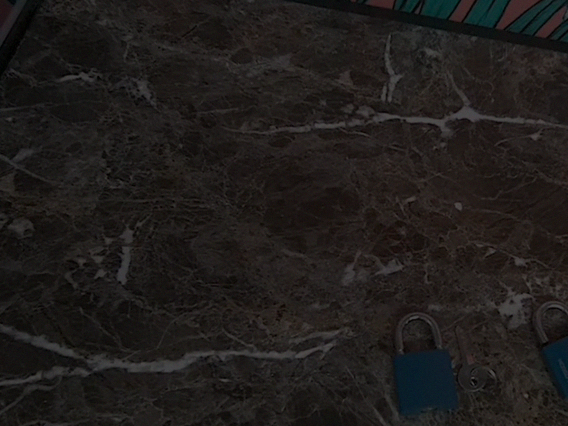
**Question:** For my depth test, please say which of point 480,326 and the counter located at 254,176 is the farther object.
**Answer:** the counter located at 254,176

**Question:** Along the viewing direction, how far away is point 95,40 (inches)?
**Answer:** I'd estimate 20.5 in.

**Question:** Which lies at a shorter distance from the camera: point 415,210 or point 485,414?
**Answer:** point 485,414

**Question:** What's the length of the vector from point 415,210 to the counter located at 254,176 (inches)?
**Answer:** ~4.7 in

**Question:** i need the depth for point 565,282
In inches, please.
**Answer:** 14.8 in from the camera.

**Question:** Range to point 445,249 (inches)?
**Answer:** Estimated at 15.7 in.

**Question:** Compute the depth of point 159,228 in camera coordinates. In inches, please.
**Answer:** It's roughly 16.9 in from the lens.

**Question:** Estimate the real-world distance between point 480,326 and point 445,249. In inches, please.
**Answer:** About 2.4 in.

